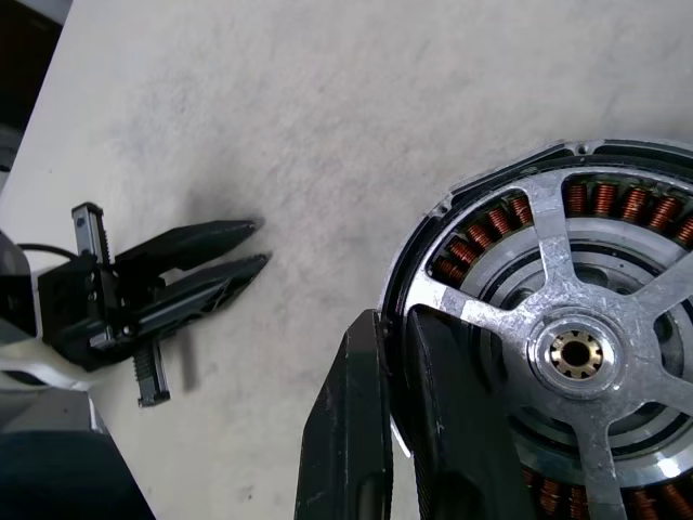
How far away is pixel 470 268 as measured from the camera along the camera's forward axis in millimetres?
97

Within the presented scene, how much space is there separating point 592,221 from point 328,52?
17.3 centimetres

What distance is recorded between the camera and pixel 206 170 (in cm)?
26.2

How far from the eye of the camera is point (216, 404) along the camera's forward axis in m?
0.21

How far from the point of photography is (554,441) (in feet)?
0.28

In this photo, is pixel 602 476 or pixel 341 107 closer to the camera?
pixel 602 476

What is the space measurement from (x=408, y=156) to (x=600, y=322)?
109mm

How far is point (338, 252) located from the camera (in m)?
0.19

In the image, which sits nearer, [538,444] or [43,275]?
[538,444]

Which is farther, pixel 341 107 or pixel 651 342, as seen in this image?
pixel 341 107

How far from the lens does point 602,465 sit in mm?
78

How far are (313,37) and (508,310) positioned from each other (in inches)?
7.62

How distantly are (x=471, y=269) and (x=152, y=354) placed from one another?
0.583 feet

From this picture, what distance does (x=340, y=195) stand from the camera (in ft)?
0.63

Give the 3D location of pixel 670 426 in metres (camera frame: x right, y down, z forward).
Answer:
(0.061, 0.031, 0.077)

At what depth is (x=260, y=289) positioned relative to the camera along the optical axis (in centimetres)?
20.8

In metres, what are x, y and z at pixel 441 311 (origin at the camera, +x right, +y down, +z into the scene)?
(0.022, 0.012, 0.094)
